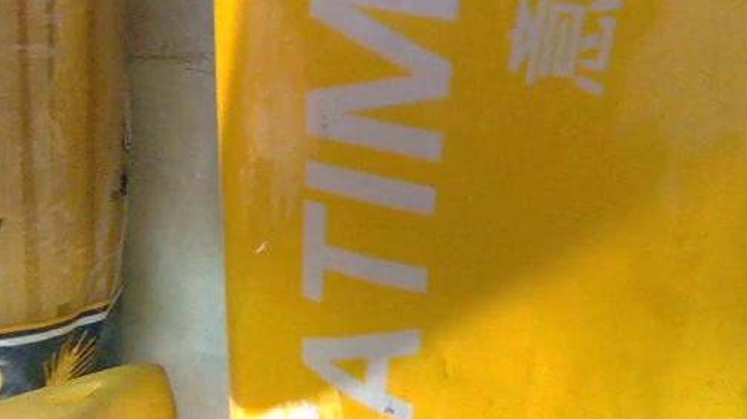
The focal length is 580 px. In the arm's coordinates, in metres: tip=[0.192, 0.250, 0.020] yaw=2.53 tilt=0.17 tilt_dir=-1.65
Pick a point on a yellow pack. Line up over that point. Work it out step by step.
Yellow pack: at (554, 70)
Where the gripper would land: (452, 393)
Error right in the picture ≈ 0.012 m
Error up in the picture ≈ 0.055 m
Picture right, in the arm's axes = (cos(yaw), sin(yaw)) = (cos(2.53), sin(2.53)) = (-0.819, 0.574)
Picture up, in the arm's axes = (-sin(yaw), cos(yaw)) = (-0.574, -0.819)
Move = error right × picture right + error up × picture up = 0.012 × (-0.819, 0.574) + 0.055 × (-0.574, -0.819) = (-0.041, -0.038) m
Goal = tip + move = (0.192, 0.250) + (-0.041, -0.038) = (0.151, 0.212) m
Length of the move = √((-0.041)² + (-0.038)²) = 0.056 m
Lined up before the move (within 0.02 m)? 0.056 ≥ 0.02, so no
